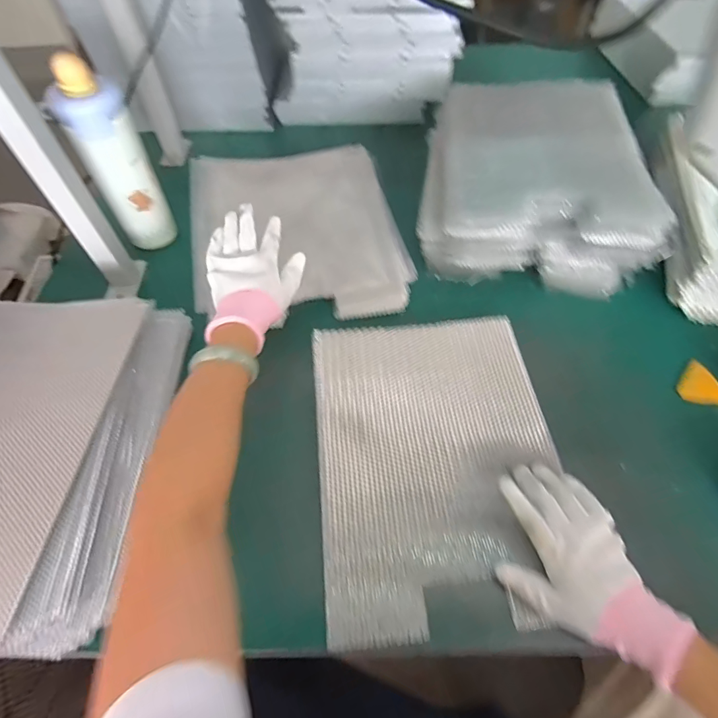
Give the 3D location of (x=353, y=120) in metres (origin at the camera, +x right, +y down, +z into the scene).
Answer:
(-0.011, -0.471, 0.843)

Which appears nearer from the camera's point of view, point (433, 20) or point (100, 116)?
point (100, 116)

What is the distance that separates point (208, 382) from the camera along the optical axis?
0.341 meters

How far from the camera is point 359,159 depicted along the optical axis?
2.422ft

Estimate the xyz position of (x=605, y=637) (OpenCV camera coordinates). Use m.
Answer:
(0.197, 0.223, 0.341)

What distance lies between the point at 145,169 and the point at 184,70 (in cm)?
27.9

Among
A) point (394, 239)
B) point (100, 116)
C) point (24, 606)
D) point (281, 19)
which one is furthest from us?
point (281, 19)

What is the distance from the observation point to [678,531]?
42.2 centimetres

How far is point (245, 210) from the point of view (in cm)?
48.4

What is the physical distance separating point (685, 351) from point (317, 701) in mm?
607

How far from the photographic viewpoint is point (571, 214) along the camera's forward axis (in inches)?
20.90

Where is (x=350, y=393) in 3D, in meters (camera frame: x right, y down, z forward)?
(-0.010, 0.040, 0.494)

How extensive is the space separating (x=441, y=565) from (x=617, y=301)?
41.3 cm

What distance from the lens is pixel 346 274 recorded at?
0.590 m

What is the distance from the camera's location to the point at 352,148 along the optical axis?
757mm

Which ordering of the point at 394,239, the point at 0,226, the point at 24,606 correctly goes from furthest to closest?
the point at 0,226 → the point at 394,239 → the point at 24,606

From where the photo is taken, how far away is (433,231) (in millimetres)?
554

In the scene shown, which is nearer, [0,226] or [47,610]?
[47,610]

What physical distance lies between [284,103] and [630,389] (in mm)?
759

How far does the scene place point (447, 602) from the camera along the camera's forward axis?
38.2 cm

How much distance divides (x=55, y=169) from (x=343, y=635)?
55.2cm

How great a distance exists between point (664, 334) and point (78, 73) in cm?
76.4
